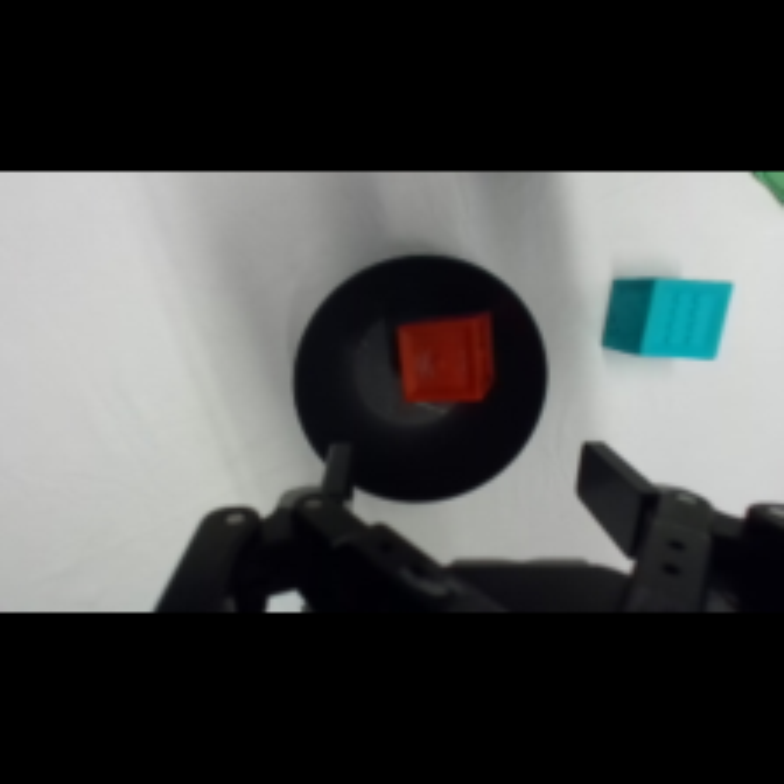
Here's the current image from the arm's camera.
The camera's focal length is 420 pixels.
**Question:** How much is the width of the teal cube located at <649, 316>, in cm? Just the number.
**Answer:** 5

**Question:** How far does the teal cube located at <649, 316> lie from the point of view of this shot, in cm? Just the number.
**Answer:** 29

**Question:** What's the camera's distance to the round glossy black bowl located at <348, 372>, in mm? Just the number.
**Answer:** 335

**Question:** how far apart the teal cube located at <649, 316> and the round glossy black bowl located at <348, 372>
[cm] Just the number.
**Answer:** 22

